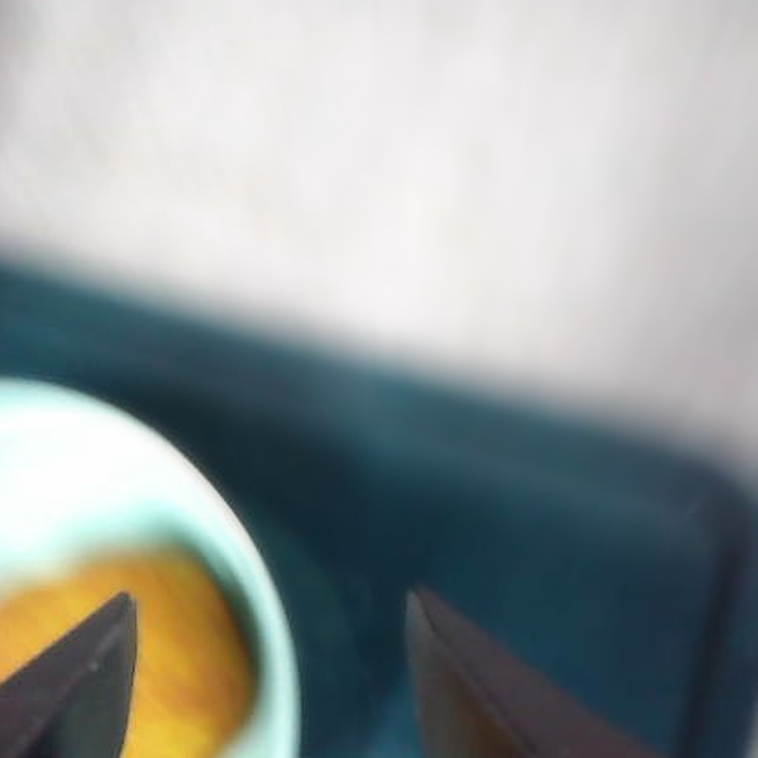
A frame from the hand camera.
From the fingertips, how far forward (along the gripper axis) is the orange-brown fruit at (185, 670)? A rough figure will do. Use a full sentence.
The orange-brown fruit at (185, 670) lies ahead of the gripper tips, along the gripper axis, by 2 inches.
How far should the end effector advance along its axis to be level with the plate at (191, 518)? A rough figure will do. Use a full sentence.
Depth-wise, along the approach, the plate at (191, 518) lies in front of the fingers by 3 inches.
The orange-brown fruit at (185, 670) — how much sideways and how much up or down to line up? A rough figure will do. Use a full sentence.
To face the orange-brown fruit at (185, 670) head-on, the hand should translate 1 inch left and 2 inches down.
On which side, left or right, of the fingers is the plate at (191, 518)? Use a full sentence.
Relative to my fingers, the plate at (191, 518) is on my left.
